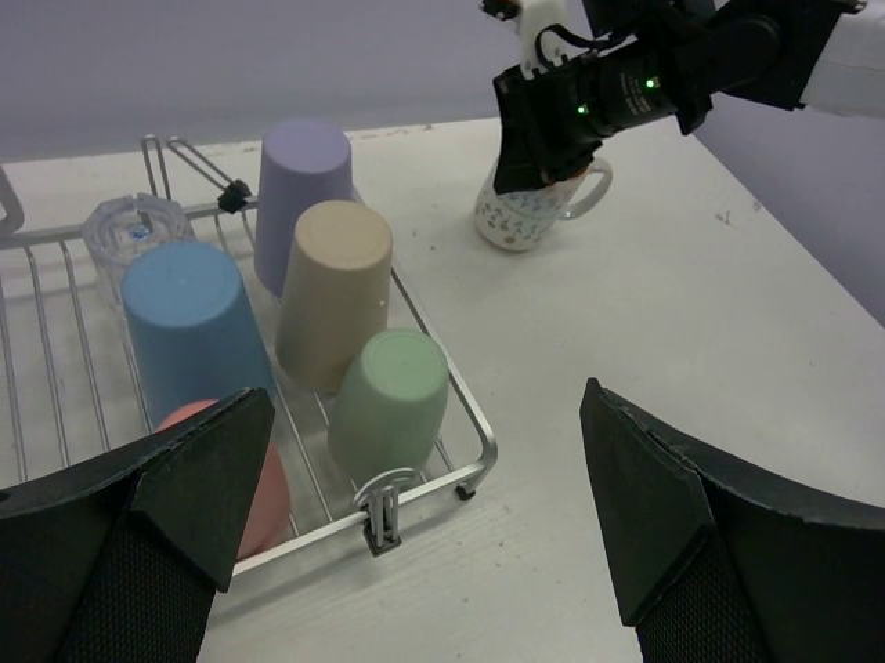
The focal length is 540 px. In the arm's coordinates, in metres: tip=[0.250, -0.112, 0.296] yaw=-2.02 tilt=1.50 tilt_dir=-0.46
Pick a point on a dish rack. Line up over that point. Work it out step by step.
Dish rack: pixel (75, 399)
Spot straight below the gripper: (348, 619)
Error right in the picture ≈ -0.224 m
Error up in the picture ≈ 0.140 m
Picture right, in the arm's axes = (cos(yaw), sin(yaw)) = (cos(-2.02), sin(-2.02)) = (-0.434, -0.901)
Picture up, in the arm's axes = (-sin(yaw), cos(yaw)) = (0.901, -0.434)
Move = error right * picture right + error up * picture up = -0.224 * (-0.434, -0.901) + 0.140 * (0.901, -0.434) = (0.223, 0.141) m
Goal = tip + move = (0.250, -0.112) + (0.223, 0.141) = (0.473, 0.029) m
Length of the move = sqrt(0.223^2 + 0.141^2) = 0.264 m
Lined up before moving (within 0.02 m)? 0.264 >= 0.02, so no
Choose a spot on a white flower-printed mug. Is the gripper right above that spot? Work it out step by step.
White flower-printed mug: pixel (515, 220)
Spot straight below the gripper: (348, 619)
Error right in the picture ≈ 0.123 m
Error up in the picture ≈ 0.361 m
Picture right, in the arm's axes = (cos(yaw), sin(yaw)) = (cos(-2.02), sin(-2.02)) = (-0.434, -0.901)
Picture up, in the arm's axes = (-sin(yaw), cos(yaw)) = (0.901, -0.434)
Move = error right * picture right + error up * picture up = 0.123 * (-0.434, -0.901) + 0.361 * (0.901, -0.434) = (0.272, -0.267) m
Goal = tip + move = (0.250, -0.112) + (0.272, -0.267) = (0.522, -0.379) m
Length of the move = sqrt(0.272^2 + (-0.267)^2) = 0.381 m
Lined up (within 0.02 m)? 0.381 >= 0.02, so no
